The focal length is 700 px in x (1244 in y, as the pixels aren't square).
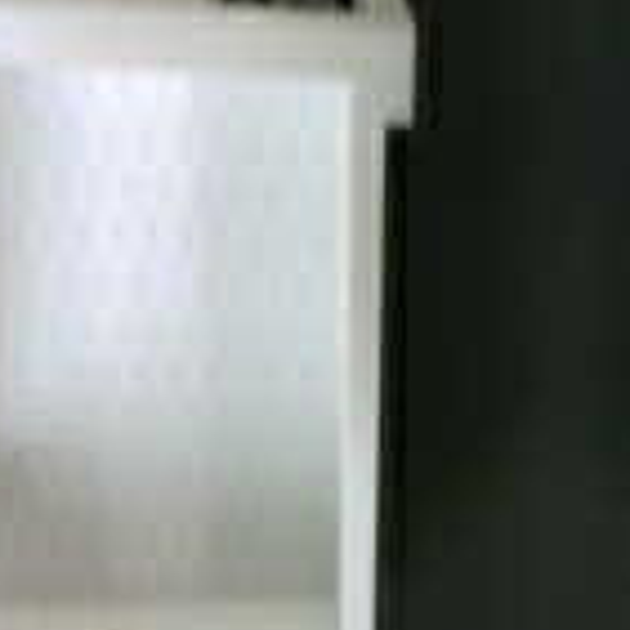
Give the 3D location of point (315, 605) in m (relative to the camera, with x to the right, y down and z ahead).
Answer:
(0.000, 0.038, 0.163)

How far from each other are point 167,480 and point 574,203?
0.094 metres

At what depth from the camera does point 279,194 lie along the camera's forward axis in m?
0.145

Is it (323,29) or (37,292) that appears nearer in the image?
(323,29)

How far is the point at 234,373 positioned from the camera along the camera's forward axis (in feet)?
0.502

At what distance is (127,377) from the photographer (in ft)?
0.503

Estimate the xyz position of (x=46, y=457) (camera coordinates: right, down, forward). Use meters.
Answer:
(-0.057, 0.017, 0.157)

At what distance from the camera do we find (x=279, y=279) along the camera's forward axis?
0.489ft

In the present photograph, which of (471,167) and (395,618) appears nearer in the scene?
(471,167)

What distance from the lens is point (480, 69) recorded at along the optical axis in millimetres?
140

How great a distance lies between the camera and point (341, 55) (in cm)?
9.9

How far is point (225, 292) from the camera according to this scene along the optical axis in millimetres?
150

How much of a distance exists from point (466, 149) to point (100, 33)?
0.246 feet

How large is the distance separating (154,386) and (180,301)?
0.49 inches

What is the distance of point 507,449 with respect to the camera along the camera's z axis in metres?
0.158

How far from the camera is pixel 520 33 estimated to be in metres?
0.139

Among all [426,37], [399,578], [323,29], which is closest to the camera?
[323,29]

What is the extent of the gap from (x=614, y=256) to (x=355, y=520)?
70mm

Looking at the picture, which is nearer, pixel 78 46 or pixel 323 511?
pixel 78 46

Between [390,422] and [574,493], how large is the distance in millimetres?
45

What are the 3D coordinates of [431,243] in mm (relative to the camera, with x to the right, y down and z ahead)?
(25, -9, 148)

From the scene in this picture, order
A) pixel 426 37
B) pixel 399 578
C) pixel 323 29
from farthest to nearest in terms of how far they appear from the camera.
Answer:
pixel 399 578 > pixel 426 37 > pixel 323 29

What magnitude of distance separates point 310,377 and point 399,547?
3.3 centimetres
